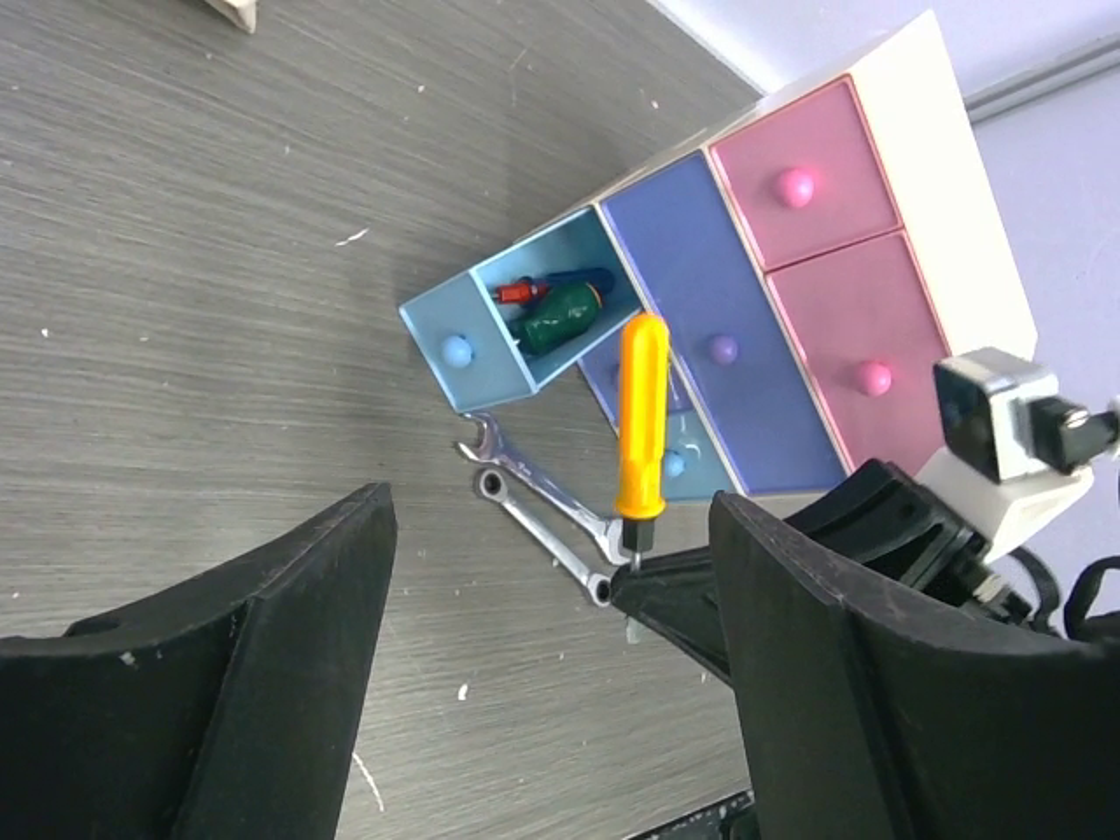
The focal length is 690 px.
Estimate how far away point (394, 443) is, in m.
0.392
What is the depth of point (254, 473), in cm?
33.7
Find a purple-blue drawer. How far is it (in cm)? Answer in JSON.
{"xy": [671, 219], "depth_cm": 39.4}
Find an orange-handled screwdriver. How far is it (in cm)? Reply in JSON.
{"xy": [643, 371], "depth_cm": 23.7}
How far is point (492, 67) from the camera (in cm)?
48.6
